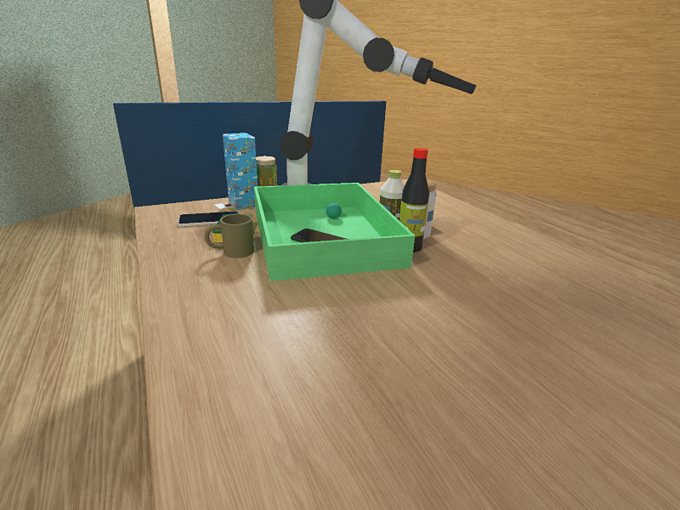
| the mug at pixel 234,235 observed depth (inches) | 33.6 |
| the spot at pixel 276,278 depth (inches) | 31.1 |
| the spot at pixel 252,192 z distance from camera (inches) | 45.5 |
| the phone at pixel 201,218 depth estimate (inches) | 41.6 |
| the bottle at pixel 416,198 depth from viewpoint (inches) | 34.5 |
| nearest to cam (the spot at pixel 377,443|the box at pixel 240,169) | spot at pixel 377,443 |
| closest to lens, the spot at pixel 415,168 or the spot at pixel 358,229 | spot at pixel 415,168 |
